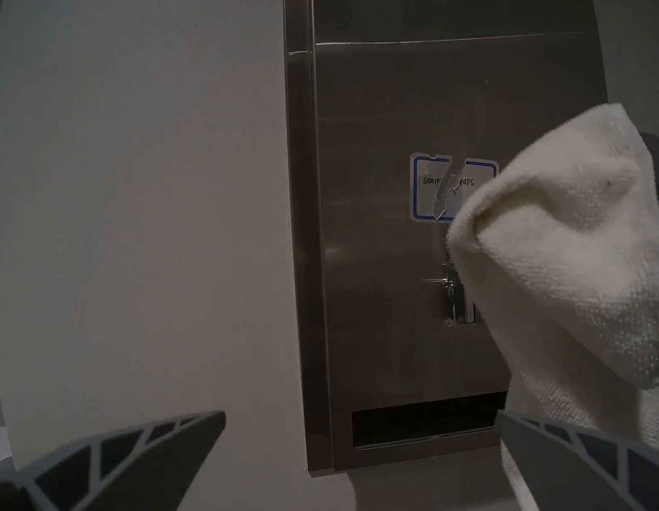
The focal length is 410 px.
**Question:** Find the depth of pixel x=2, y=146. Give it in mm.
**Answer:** About 351 millimetres

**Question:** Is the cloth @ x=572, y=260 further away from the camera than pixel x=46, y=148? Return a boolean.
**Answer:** False

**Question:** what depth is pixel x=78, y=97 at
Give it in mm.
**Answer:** About 361 millimetres

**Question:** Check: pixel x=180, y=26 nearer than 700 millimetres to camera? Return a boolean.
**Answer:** True

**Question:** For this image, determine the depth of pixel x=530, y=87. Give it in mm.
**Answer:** About 371 millimetres

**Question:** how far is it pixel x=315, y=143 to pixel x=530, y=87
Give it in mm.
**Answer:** About 212 millimetres

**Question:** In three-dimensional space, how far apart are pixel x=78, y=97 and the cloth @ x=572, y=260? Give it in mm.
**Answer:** About 412 millimetres

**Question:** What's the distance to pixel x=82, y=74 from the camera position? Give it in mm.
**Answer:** About 363 millimetres

